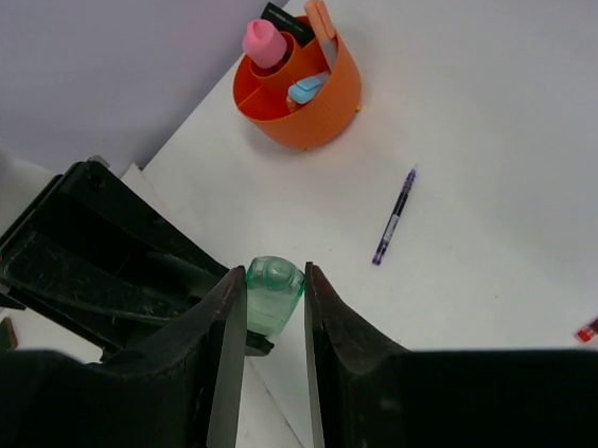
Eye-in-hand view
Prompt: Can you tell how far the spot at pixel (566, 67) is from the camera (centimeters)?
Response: about 42.6 centimeters

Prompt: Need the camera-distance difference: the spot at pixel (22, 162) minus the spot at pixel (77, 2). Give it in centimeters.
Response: about -35.1 centimeters

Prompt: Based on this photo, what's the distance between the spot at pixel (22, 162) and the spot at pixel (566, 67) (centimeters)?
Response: about 48.3 centimeters

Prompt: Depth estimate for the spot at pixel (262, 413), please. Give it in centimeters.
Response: about 47.7 centimeters

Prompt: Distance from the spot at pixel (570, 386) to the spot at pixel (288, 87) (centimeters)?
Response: about 44.3 centimeters

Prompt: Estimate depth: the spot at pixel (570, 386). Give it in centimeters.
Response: about 3.2 centimeters

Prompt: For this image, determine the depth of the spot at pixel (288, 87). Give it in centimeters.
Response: about 44.5 centimeters

